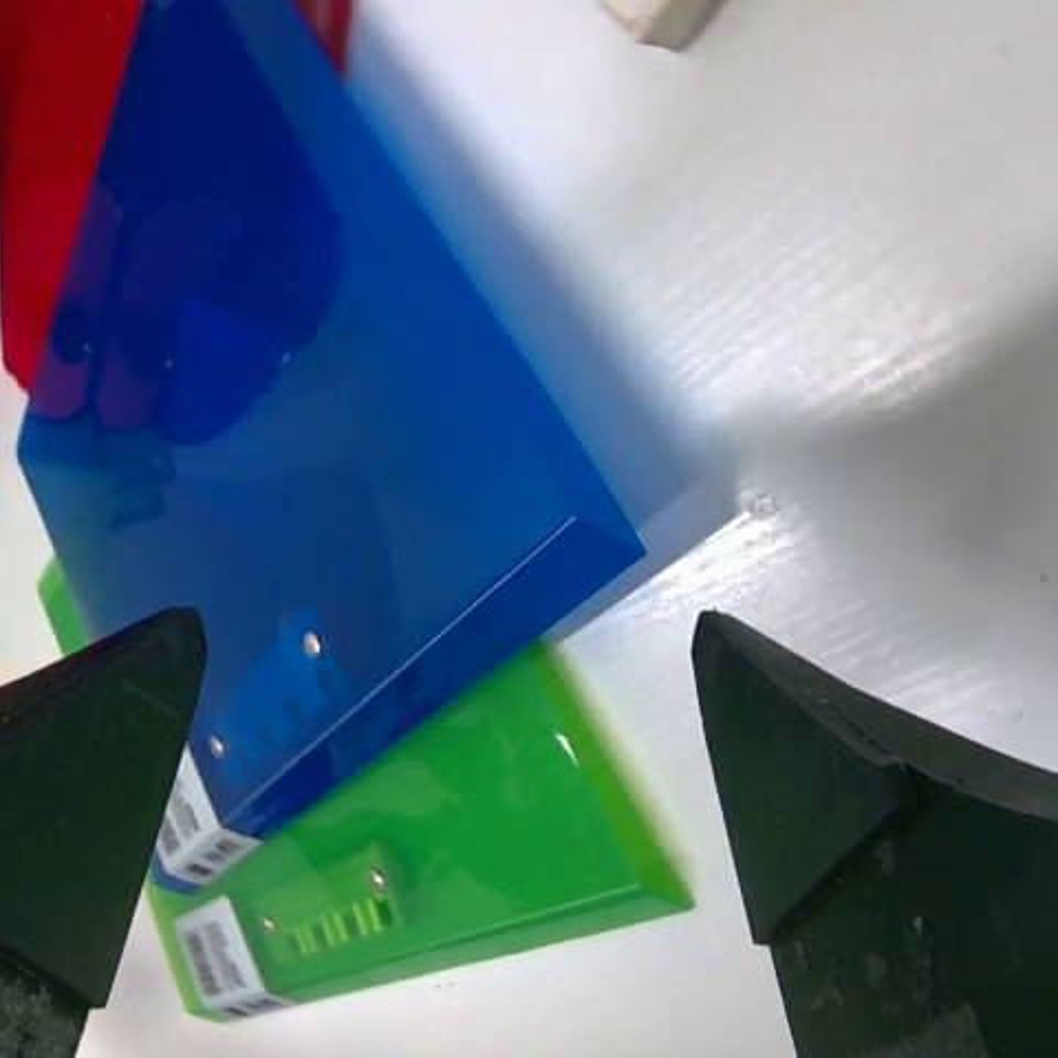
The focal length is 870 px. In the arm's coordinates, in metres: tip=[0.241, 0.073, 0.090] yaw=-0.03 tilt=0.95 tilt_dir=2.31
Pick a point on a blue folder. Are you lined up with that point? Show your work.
Blue folder: pixel (294, 435)
Spot straight below the gripper: (637, 565)
Error right in the image: about -0.118 m
Error up in the image: about 0.017 m
Image right, in the arm's axes = (cos(yaw), sin(yaw)) = (cos(-0.03), sin(-0.03)) = (1.000, -0.030)
Image up, in the arm's axes = (-sin(yaw), cos(yaw)) = (0.030, 1.000)
Move = error right * image right + error up * image up = -0.118 * (1.000, -0.030) + 0.017 * (0.030, 1.000) = (-0.117, 0.021) m
Goal = tip + move = (0.241, 0.073) + (-0.117, 0.021) = (0.124, 0.094) m
Length of the move = sqrt((-0.117)^2 + 0.021^2) = 0.119 m
Lined up (within 0.02 m)? 0.119 >= 0.02, so no
